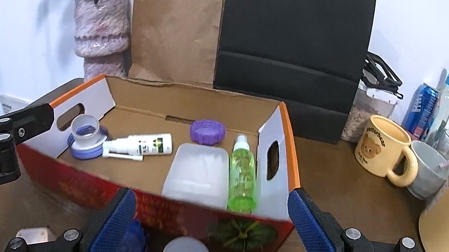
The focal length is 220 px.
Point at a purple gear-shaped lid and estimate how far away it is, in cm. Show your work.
Pixel: (204, 132)
Edge pixels: (190, 132), (225, 132)
Apparent span = 225 - 190 = 35 px
Physical span ~ 5.2 cm
Distance = focal length * physical span / apparent span = 220 * 5.2 / 35 = 32.7 cm
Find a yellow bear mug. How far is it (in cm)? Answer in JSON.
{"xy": [383, 145], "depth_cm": 27.3}
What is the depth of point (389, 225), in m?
0.203
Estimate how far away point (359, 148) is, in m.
0.327
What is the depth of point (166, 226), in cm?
17.7
